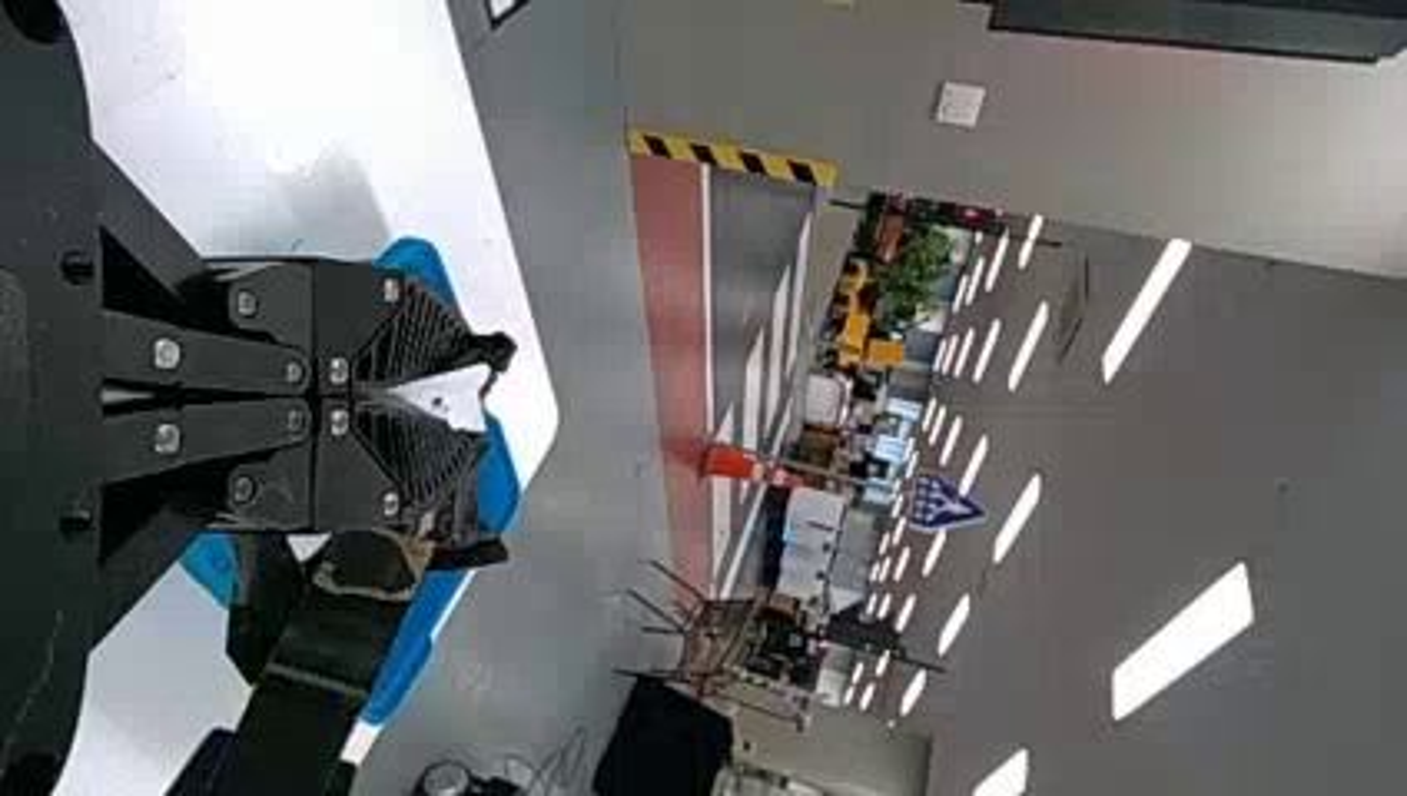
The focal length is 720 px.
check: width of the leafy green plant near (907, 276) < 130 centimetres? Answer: Yes.
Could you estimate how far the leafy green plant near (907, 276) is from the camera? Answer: Maybe 1007.8 centimetres.
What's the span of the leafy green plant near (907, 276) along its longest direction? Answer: It's 137.3 centimetres long.
